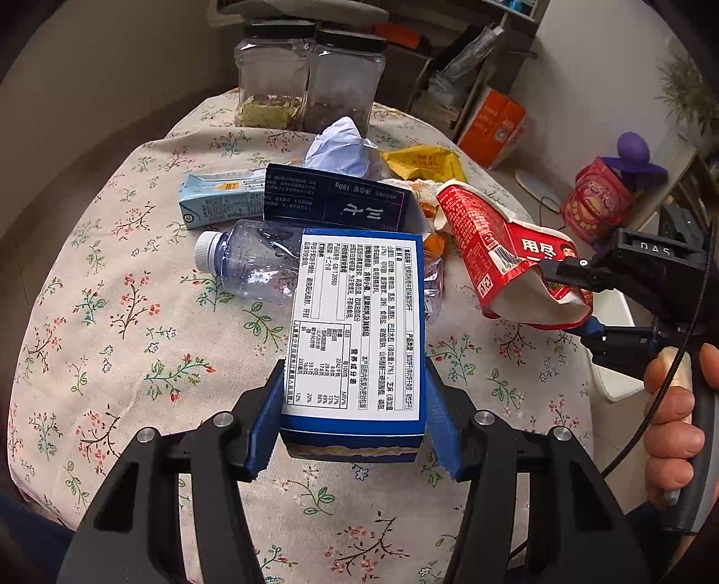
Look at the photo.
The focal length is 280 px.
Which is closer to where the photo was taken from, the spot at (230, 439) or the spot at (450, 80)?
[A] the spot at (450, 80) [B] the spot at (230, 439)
B
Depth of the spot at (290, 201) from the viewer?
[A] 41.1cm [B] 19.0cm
B
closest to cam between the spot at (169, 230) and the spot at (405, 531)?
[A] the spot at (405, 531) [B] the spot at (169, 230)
A
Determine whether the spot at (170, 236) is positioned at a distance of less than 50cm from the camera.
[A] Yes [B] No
A
